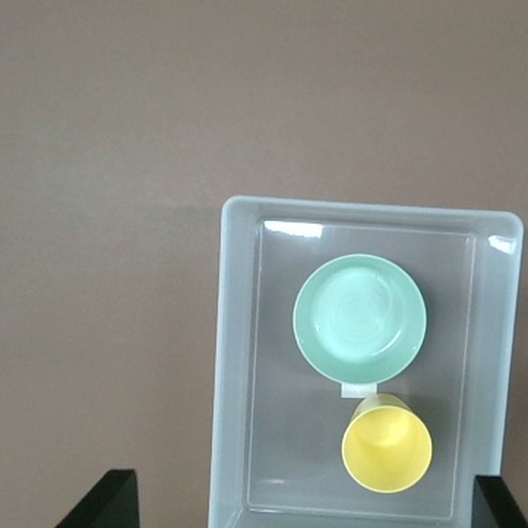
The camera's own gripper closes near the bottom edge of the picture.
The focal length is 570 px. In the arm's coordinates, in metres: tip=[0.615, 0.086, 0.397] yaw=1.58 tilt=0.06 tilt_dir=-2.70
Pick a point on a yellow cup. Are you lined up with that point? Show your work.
Yellow cup: at (388, 443)
Going straight down, the gripper lands at: (342, 341)
Error right in the picture: about 0.042 m
Error up in the picture: about -0.094 m
Picture right, in the arm's axes = (cos(yaw), sin(yaw)) = (cos(1.58), sin(1.58)) = (-0.009, 1.000)
Picture up, in the arm's axes = (-sin(yaw), cos(yaw)) = (-1.000, -0.009)
Move = error right * picture right + error up * picture up = 0.042 * (-0.009, 1.000) + (-0.094) * (-1.000, -0.009) = (0.094, 0.043) m
Target = tip + move = (0.615, 0.086) + (0.094, 0.043) = (0.709, 0.129) m
Length of the move = sqrt(0.094^2 + 0.043^2) = 0.103 m
Lined up (within 0.02 m)? 0.103 >= 0.02, so no
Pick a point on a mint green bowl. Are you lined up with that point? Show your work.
Mint green bowl: at (359, 315)
Going straight down, the gripper lands at: (342, 341)
Error right in the picture: about 0.016 m
Error up in the picture: about 0.026 m
Picture right, in the arm's axes = (cos(yaw), sin(yaw)) = (cos(1.58), sin(1.58)) = (-0.009, 1.000)
Picture up, in the arm's axes = (-sin(yaw), cos(yaw)) = (-1.000, -0.009)
Move = error right * picture right + error up * picture up = 0.016 * (-0.009, 1.000) + 0.026 * (-1.000, -0.009) = (-0.026, 0.016) m
Target = tip + move = (0.615, 0.086) + (-0.026, 0.016) = (0.589, 0.102) m
Length of the move = sqrt((-0.026)^2 + 0.016^2) = 0.031 m
Lined up (within 0.02 m)? 0.031 >= 0.02, so no
